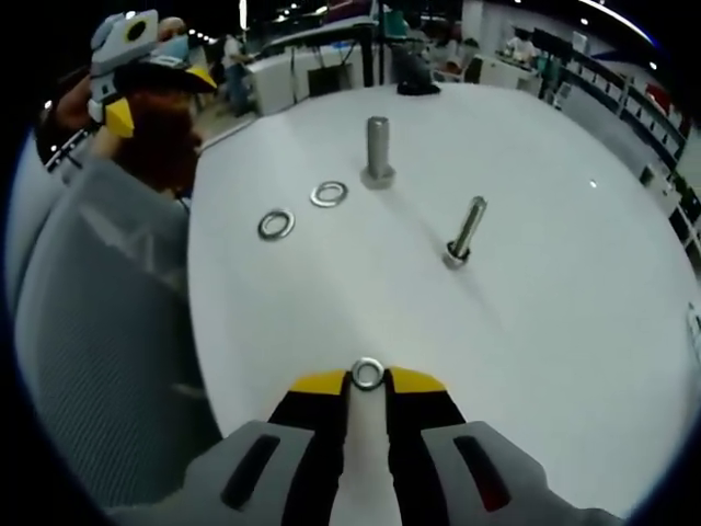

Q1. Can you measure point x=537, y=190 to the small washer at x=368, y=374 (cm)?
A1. 27.9 centimetres

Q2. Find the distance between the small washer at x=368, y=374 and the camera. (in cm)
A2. 12.7 centimetres

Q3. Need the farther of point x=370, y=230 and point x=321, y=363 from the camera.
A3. point x=370, y=230

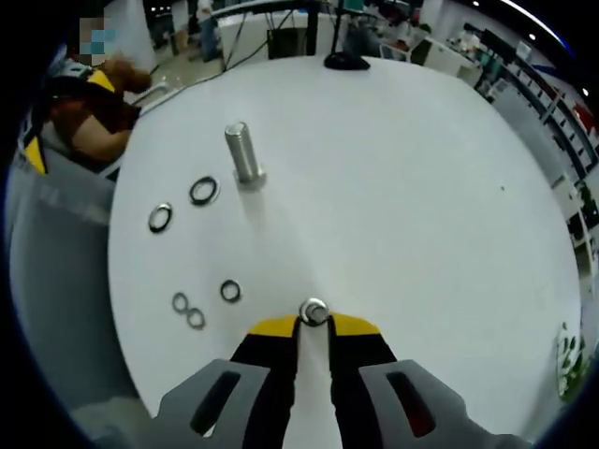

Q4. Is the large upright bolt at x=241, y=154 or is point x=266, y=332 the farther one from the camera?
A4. the large upright bolt at x=241, y=154

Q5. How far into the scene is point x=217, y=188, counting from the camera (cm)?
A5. 18.5 centimetres

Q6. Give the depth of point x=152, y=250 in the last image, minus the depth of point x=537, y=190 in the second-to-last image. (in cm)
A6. -5.6 centimetres

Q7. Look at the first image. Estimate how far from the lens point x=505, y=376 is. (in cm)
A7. 11.7 centimetres

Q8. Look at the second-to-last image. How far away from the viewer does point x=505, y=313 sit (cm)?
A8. 14.0 centimetres

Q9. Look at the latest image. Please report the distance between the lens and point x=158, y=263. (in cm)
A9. 15.1 centimetres

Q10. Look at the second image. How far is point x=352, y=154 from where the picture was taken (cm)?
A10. 20.9 centimetres

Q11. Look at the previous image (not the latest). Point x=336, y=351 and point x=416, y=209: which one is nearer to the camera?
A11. point x=336, y=351

